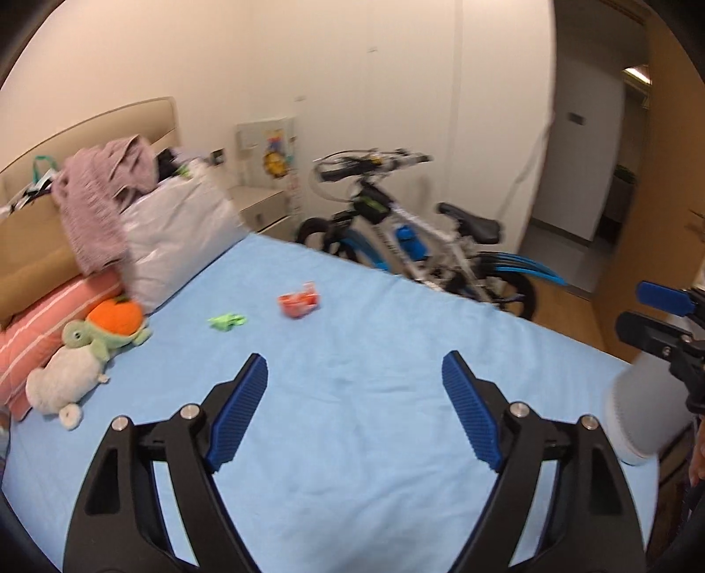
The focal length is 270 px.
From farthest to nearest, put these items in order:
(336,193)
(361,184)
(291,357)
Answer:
(336,193)
(361,184)
(291,357)

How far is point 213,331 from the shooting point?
57.3 cm

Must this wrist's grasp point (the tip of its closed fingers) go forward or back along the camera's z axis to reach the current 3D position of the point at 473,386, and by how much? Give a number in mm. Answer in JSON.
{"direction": "back", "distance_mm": 44}

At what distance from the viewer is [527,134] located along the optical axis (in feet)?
2.589

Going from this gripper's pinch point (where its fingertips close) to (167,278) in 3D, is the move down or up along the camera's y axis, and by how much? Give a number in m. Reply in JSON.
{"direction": "up", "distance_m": 0.056}

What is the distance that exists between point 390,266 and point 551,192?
231.1 centimetres

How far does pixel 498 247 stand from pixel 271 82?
1.500 m

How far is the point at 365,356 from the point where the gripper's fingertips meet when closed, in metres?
0.417

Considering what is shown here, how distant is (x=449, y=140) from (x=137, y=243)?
1185 mm

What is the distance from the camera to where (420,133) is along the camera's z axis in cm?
102.1

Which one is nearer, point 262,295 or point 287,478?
point 287,478

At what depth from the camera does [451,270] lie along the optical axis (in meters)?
1.076

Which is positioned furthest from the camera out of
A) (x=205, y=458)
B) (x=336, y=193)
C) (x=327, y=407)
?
(x=336, y=193)

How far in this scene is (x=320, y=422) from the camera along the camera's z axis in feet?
1.372

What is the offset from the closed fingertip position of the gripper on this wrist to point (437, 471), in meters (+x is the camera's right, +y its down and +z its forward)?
(0.130, 0.256, 0.207)

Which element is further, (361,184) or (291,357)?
(361,184)

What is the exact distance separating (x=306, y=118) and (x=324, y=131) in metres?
0.138

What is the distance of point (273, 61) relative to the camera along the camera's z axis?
1067 mm

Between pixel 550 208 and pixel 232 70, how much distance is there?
301.5 cm

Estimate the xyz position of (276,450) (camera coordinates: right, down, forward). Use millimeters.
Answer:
(-127, 266, 370)

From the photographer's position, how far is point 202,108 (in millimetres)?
1038

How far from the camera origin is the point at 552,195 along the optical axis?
7.015ft

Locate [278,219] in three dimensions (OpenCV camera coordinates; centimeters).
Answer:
(-43.0, -37.9, 146.6)

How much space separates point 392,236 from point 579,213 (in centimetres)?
251.8

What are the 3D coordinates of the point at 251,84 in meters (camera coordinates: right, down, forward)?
(-0.616, -1.207, 1.198)

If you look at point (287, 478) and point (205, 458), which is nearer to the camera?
point (205, 458)

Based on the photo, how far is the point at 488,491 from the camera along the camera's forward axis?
0.978ft
